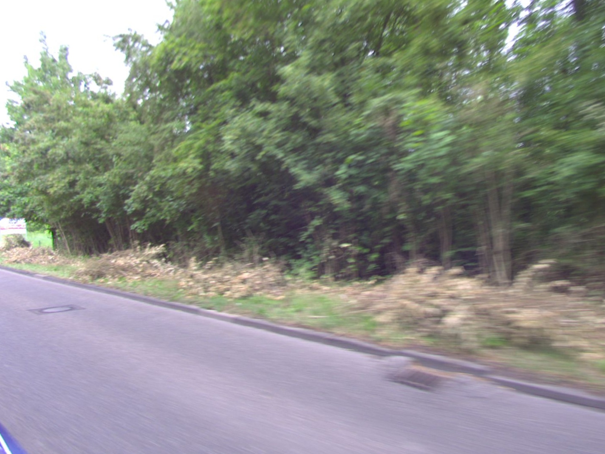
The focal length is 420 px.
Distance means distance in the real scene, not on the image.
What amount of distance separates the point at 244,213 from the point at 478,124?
26.4ft

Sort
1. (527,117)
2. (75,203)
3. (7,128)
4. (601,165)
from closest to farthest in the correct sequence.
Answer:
(601,165)
(527,117)
(75,203)
(7,128)

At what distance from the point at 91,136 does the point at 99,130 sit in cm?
86

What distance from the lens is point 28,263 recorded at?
18.0 m

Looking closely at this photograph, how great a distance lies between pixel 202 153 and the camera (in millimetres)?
9733

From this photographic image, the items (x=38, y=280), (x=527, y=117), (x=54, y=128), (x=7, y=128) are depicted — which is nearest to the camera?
(x=527, y=117)

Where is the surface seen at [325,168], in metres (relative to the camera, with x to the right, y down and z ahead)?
(0.53, -1.29, 9.60)

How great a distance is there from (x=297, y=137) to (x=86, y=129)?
9.37 meters

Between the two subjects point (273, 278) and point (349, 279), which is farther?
point (349, 279)

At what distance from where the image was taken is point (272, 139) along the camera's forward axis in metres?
8.76

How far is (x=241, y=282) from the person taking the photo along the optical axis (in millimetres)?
8135

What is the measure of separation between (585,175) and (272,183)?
300 inches

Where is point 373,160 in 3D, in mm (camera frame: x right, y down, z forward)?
(1486, -1355, 8771)

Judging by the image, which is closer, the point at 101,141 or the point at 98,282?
the point at 98,282

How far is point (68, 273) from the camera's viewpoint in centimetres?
1385

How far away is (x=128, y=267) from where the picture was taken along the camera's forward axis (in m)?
11.7

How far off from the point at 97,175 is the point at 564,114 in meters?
15.4

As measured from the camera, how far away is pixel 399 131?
8292 mm

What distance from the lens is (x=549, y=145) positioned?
805 cm

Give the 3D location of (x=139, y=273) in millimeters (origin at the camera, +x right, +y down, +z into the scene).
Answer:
(-4172, 1167, 11305)

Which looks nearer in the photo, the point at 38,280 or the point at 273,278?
the point at 273,278

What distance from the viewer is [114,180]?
1609 centimetres

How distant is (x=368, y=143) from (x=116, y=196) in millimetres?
10385
